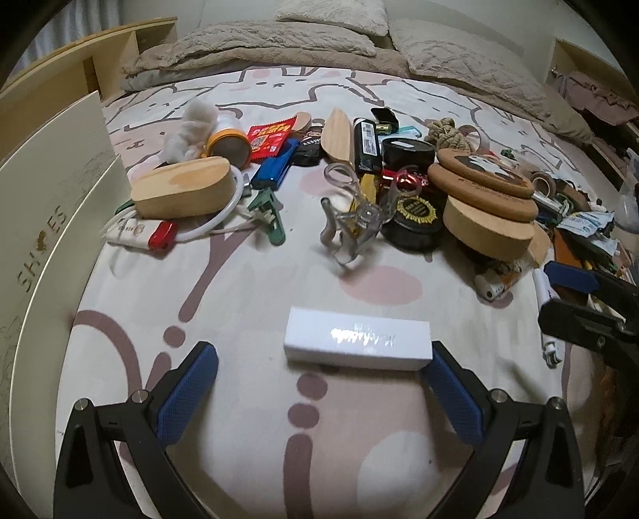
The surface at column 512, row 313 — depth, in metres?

0.124

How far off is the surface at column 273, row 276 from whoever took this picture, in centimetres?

13.9

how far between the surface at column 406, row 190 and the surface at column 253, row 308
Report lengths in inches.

5.3

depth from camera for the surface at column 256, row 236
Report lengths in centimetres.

15.7

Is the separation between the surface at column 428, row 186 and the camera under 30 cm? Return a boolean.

True

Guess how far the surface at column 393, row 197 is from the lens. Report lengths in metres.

0.151

